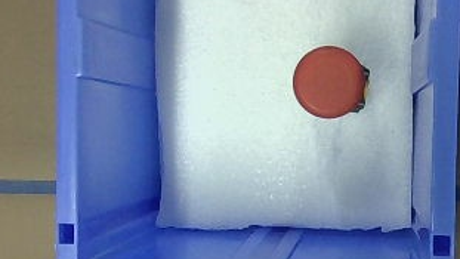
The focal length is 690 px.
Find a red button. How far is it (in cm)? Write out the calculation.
Location: (330, 79)
Edge pixels: (293, 82), (366, 82)
Span in pixels = 366 − 293 = 73 px
True span ≈ 3.8 cm
Depth = focal length × true span ÷ span in pixels = 690 × 3.8 ÷ 73 = 35.9 cm
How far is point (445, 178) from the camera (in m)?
0.331
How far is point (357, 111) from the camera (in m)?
0.431
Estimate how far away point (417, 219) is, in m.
0.404
